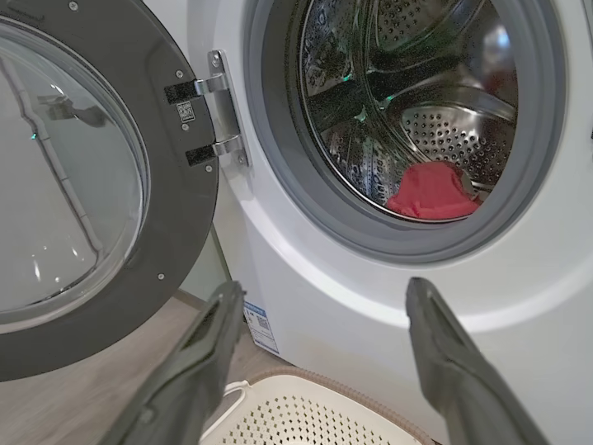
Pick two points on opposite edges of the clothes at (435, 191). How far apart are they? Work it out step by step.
Real size ~ 10.1 cm
Edges: (397, 191), (476, 191)
Apparent size = 476 - 397 = 79 px
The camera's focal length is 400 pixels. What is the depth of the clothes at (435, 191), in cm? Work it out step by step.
Depth = focal length * real size / apparent size = 400 * 10.1 / 79 = 51.1 cm
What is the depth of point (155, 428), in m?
0.066
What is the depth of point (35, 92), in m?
0.365
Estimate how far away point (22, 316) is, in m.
0.423
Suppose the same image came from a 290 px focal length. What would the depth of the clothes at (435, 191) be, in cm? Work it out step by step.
Depth = focal length * real size / apparent size = 290 * 10.1 / 79 = 37.1 cm
